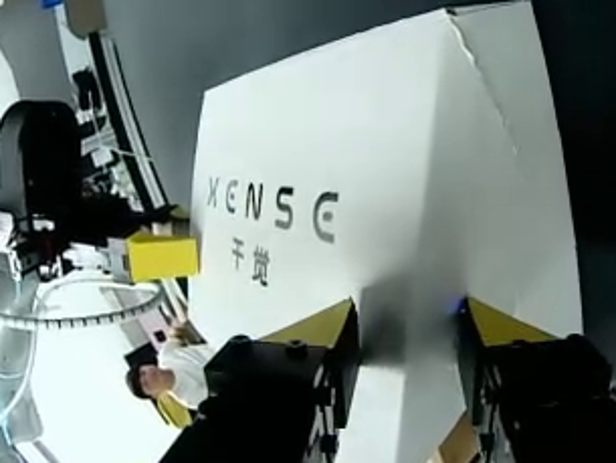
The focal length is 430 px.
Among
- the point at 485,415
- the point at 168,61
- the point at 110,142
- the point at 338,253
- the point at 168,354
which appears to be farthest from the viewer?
the point at 168,354

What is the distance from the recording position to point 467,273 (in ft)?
0.343

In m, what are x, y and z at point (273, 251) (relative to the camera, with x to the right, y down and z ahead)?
(-0.013, 0.008, 0.160)

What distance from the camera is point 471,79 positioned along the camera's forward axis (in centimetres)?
9.5

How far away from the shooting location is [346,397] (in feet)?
0.318

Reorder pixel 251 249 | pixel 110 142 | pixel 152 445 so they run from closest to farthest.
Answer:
1. pixel 251 249
2. pixel 110 142
3. pixel 152 445

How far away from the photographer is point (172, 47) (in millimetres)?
399

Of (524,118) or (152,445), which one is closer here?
(524,118)

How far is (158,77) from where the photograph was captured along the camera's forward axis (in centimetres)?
48.2

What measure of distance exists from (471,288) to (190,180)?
476 mm

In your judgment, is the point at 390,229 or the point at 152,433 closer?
the point at 390,229

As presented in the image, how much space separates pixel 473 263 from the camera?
105mm

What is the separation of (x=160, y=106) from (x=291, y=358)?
1.679 feet

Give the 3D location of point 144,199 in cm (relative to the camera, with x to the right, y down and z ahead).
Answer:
(-53.6, -8.4, 131.4)

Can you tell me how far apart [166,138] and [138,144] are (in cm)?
82.4

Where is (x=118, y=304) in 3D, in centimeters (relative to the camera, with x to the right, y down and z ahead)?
(-149.7, 60.5, 307.0)

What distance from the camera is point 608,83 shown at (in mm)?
98

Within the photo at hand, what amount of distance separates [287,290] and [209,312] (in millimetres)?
96

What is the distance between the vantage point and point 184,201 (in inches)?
24.22

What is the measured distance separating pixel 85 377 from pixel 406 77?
3528 mm

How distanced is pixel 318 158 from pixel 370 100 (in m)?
0.029

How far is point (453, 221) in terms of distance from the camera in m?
0.100
